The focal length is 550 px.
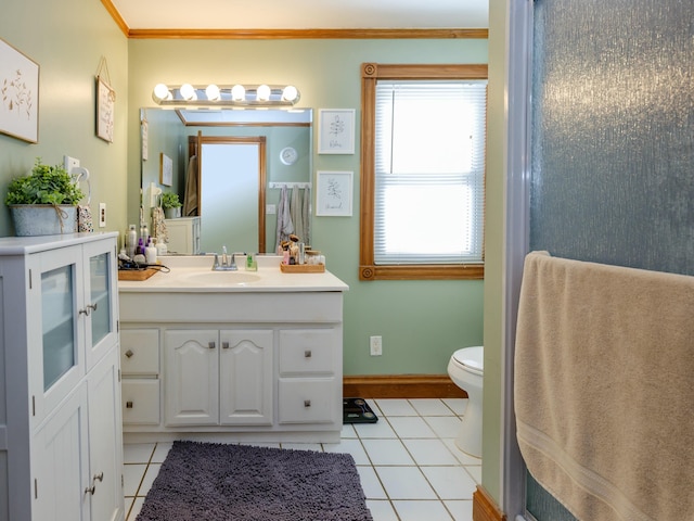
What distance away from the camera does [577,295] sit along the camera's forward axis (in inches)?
44.2

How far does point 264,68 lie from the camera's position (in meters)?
3.26

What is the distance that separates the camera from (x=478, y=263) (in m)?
3.42

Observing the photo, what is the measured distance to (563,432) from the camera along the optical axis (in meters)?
1.20

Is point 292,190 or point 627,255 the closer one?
point 627,255

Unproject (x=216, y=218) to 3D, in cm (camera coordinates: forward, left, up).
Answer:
(325, 78, 25)

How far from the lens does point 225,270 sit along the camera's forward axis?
3.18 m

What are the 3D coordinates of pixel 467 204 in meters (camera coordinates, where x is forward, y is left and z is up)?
(3.39, -0.75, 0.35)

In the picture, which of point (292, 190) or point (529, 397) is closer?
point (529, 397)

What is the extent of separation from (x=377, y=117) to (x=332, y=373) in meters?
1.58

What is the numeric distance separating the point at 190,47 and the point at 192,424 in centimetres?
214

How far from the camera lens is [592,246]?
125 cm

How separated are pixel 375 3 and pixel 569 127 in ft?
6.27

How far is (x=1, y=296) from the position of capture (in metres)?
1.12

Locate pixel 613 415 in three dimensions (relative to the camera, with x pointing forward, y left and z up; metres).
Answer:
(1.03, -0.50, -0.29)

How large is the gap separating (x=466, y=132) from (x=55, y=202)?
2.37 meters

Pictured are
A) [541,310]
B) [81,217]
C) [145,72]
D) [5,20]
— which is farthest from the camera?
[145,72]

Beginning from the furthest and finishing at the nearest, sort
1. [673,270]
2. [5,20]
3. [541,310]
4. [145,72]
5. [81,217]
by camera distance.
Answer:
1. [145,72]
2. [81,217]
3. [5,20]
4. [541,310]
5. [673,270]

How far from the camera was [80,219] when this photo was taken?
7.63 feet

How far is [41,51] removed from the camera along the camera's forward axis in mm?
2035

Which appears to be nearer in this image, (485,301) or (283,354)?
(485,301)

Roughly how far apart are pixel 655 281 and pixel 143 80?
10.1ft

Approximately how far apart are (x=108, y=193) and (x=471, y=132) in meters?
2.11
